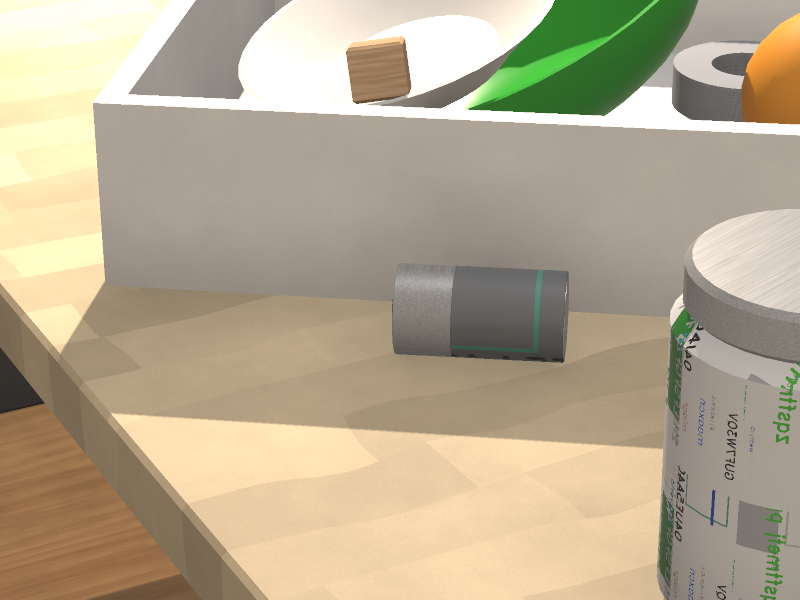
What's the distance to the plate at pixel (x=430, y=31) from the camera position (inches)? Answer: The range from the camera to the plate at pixel (x=430, y=31) is 38.6 inches.
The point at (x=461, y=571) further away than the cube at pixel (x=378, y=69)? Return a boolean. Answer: false
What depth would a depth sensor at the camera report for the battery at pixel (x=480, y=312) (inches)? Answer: The battery at pixel (x=480, y=312) is at a depth of 31.0 inches.
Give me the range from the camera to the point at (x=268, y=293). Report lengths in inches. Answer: The photo places the point at (x=268, y=293) at a depth of 33.7 inches.
